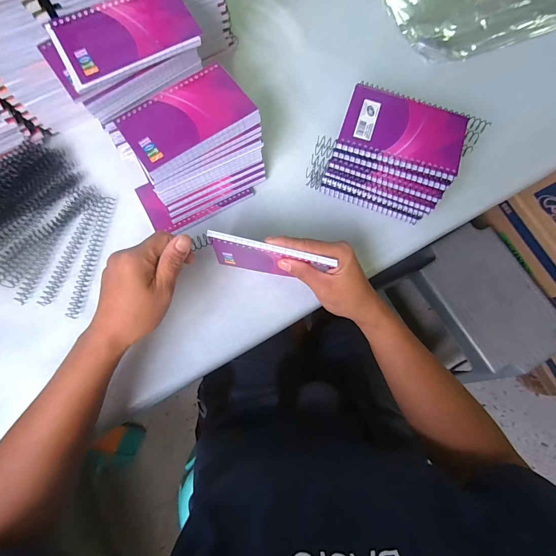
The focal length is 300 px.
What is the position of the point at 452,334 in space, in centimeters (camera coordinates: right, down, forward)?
(46.8, 15.0, 81.0)

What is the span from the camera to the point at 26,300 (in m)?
0.35

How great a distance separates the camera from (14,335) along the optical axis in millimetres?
343

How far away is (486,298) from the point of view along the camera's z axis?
2.484ft

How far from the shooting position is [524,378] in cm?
108.4

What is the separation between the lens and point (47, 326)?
348 mm

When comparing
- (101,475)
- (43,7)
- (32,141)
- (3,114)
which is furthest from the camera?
(101,475)

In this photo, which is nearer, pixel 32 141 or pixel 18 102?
pixel 18 102

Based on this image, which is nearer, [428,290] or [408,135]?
[408,135]

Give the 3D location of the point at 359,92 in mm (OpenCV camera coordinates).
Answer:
(90, -206, 331)

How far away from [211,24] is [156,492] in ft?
4.21

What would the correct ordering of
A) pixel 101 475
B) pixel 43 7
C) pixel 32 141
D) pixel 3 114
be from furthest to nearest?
pixel 101 475 → pixel 32 141 → pixel 3 114 → pixel 43 7

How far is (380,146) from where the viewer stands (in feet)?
1.05

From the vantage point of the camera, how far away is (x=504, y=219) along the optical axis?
82.1 cm

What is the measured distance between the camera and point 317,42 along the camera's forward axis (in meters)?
0.46

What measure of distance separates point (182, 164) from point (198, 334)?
7.40 inches

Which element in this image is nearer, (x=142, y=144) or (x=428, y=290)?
(x=142, y=144)

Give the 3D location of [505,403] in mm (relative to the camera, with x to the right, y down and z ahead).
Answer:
(799, 442, 1068)

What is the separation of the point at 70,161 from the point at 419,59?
0.51 metres

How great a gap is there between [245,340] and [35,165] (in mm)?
342

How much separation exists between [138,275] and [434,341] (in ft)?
3.78

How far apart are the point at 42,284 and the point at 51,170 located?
0.477 ft

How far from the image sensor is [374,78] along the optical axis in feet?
1.45
